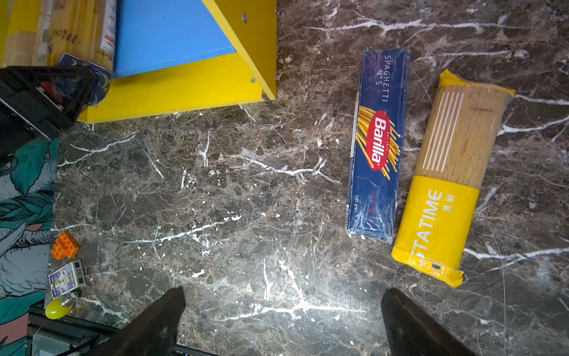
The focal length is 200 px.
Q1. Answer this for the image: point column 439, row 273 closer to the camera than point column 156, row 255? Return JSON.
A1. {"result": true}

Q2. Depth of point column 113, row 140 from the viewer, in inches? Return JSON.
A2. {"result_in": 19.5}

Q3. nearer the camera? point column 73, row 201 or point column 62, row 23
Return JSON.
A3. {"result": "point column 62, row 23"}

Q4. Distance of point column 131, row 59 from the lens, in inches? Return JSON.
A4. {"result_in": 11.6}

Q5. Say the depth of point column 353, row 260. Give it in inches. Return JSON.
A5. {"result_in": 12.9}

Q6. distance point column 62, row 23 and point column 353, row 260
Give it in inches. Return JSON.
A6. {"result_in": 21.1}

